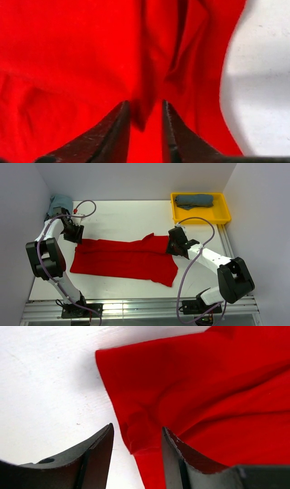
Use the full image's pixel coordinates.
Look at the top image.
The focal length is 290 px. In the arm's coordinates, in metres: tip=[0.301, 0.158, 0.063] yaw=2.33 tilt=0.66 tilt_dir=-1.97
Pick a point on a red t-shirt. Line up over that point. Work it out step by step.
Red t-shirt: pixel (47, 9)
Where the gripper would land: (159, 94)
Error right in the picture ≈ -0.083 m
Error up in the picture ≈ 0.048 m
Picture right, in the arm's axes = (cos(yaw), sin(yaw)) = (cos(2.33), sin(2.33)) = (-0.688, 0.725)
Picture up, in the arm's axes = (-sin(yaw), cos(yaw)) = (-0.725, -0.688)
Move = error right × picture right + error up × picture up = -0.083 × (-0.688, 0.725) + 0.048 × (-0.725, -0.688) = (0.022, -0.093) m
Target = tip + move = (0.301, 0.158) + (0.022, -0.093) = (0.323, 0.065) m
Length of the move = √(0.022² + (-0.093)²) = 0.096 m
Lined up before moving (within 0.02 m)? 0.096 ≥ 0.02, so no
